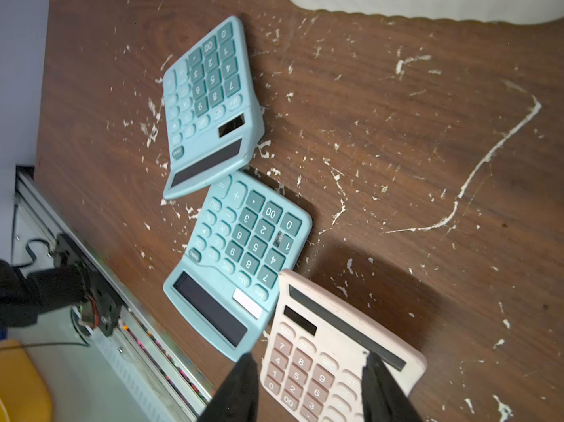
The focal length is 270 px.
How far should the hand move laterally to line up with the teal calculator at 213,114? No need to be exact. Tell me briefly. Something like 9 cm left.
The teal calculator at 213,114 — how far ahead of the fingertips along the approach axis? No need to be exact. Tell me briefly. Roughly 20 cm ahead of the tips.
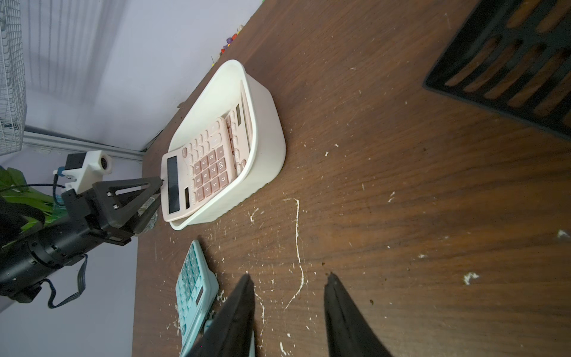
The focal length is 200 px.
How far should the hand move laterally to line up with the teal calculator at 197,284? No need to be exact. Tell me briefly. Something like 15 cm left.
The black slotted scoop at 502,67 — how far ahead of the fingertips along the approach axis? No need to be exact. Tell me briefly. Roughly 9 cm ahead of the tips.
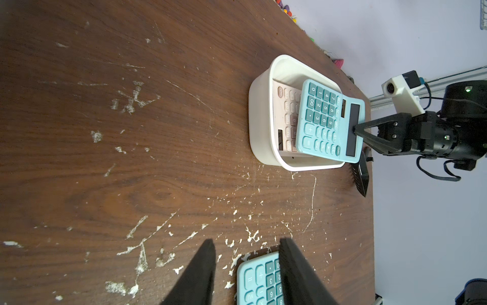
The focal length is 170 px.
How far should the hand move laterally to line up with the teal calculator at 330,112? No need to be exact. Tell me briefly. Something like 15 cm right.
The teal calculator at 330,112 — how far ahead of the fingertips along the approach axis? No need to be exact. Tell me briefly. Roughly 24 cm ahead of the tips.
